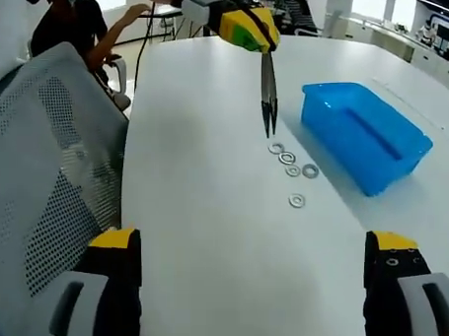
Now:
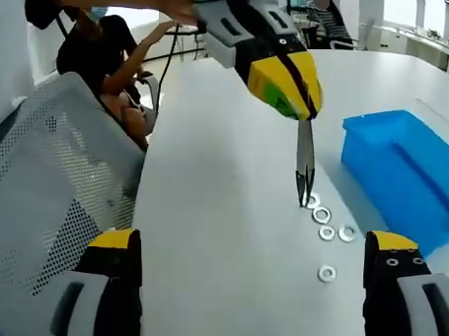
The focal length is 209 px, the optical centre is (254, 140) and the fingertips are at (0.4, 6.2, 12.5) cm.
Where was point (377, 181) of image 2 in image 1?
[332, 133]
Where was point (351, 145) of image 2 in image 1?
[310, 106]
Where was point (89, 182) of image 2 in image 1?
[78, 148]
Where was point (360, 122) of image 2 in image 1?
[318, 89]
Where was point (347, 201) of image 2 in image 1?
[309, 150]
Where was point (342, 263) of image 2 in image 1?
[308, 193]
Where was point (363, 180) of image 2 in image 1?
[321, 135]
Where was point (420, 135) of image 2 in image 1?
[371, 102]
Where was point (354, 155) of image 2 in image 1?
[312, 115]
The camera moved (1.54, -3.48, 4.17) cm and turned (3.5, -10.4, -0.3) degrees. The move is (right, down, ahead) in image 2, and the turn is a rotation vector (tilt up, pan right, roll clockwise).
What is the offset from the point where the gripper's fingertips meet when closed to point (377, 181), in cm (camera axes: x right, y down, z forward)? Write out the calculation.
In image 1: (332, 133)
Lens distortion: too large to triangulate
Depth by eye ≈ 17.4 cm
Right of the camera ≈ 11.9 cm
Down from the camera ≈ 4.0 cm
From the fingertips = (right, down, depth) - fingertips = (11.9, 4.0, 17.4) - (0.4, 6.2, 12.5) = (11.5, -2.2, 4.9) cm
Between the fingers? no
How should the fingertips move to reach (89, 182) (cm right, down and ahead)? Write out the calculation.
In image 1: (78, 148)
Lens distortion: significant, but it mostly cancels in the depth
Without the rotation = (78, 148) rotated by (-3.5, 10.4, 0.3) degrees = (134, 158)
Parallax in x = 134 - 89 = 45 px
Pixels from centre = 134 - 254 = -120 px
Depth = (focal length × move right - pixels from centre × move ahead) / parallax = (209 × 1.54 - (-120) × 4.17) / 45 = (321.86 - (-500.4)) / 45 = 822.26 / 45 = 18.3 cm
Right of the camera ≈ -19.2 cm
Down from the camera ≈ 5.0 cm
From the fingertips = (right, down, depth) - fingertips = (-19.2, 5.0, 18.3) - (0.4, 6.2, 12.5) = (-19.6, -1.2, 5.8) cm
Between the fingers? no
